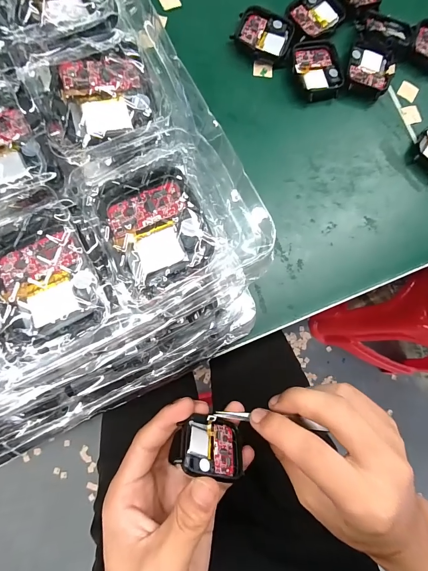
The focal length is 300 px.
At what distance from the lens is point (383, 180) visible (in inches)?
9.28

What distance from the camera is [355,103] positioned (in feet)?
0.788

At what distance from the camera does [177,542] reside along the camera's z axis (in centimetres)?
16.9

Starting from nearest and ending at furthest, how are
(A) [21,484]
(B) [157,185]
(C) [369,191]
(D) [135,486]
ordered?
(B) [157,185] < (D) [135,486] < (C) [369,191] < (A) [21,484]

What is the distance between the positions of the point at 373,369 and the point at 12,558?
1134 millimetres

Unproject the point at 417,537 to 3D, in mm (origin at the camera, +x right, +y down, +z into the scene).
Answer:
(137, 169, 199)

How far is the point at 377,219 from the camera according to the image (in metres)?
0.230

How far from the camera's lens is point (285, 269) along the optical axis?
0.220 m

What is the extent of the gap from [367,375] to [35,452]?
100.2 centimetres

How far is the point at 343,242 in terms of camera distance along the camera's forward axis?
0.741 feet

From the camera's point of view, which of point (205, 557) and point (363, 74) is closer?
point (205, 557)

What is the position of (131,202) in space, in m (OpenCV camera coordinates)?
(-0.033, -0.033, 0.118)

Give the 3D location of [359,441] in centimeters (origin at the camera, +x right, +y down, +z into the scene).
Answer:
(8.5, 9.1, 17.2)

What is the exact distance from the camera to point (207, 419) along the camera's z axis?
0.206 metres

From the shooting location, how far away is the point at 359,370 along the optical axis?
0.944 metres

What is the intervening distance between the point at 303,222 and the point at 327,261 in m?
0.035

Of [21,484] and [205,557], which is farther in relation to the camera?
[21,484]

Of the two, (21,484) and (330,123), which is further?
(21,484)

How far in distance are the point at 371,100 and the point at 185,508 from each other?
0.324 meters

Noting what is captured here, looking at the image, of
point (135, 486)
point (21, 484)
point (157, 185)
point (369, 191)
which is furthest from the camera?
point (21, 484)

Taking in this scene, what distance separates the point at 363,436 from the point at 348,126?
0.228m

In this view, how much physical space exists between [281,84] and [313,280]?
162 mm

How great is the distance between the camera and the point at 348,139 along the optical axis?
0.783 ft
